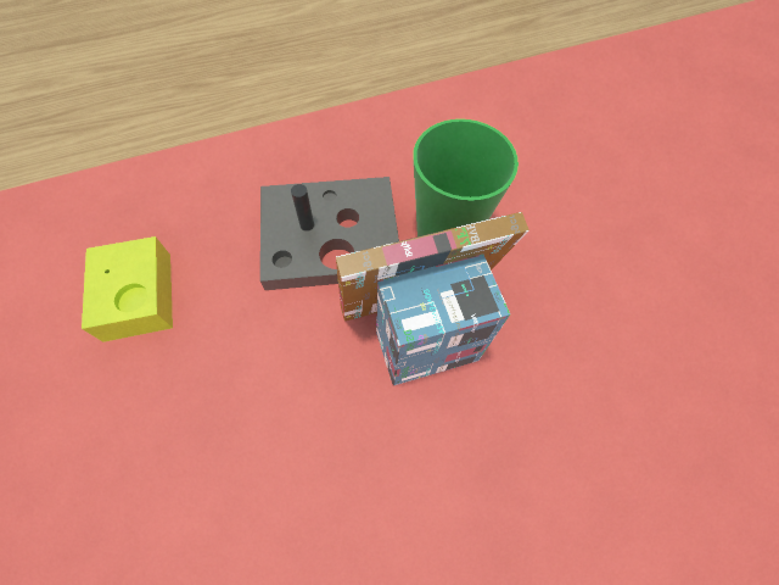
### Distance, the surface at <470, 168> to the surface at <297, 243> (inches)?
7

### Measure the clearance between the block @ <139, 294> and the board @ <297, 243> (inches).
3

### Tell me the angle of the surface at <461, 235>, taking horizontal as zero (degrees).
11

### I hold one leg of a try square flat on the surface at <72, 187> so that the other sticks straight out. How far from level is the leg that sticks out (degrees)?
90

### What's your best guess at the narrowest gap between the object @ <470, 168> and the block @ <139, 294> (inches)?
9

